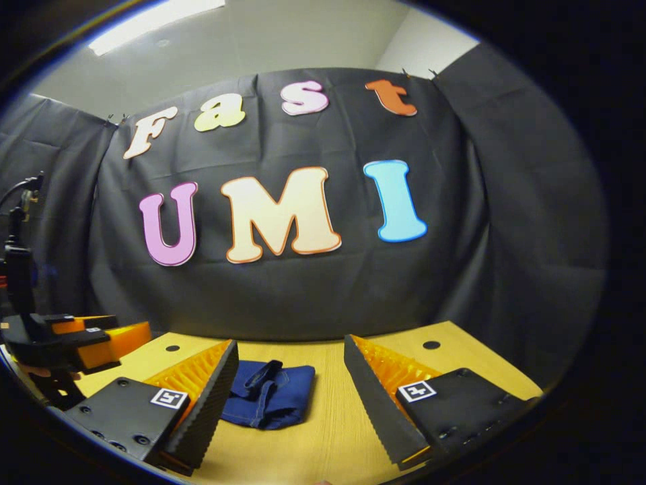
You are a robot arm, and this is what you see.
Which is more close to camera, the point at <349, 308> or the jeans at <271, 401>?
jeans at <271, 401>
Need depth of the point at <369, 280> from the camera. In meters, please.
0.63
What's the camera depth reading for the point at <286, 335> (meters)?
0.64
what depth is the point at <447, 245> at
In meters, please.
0.65
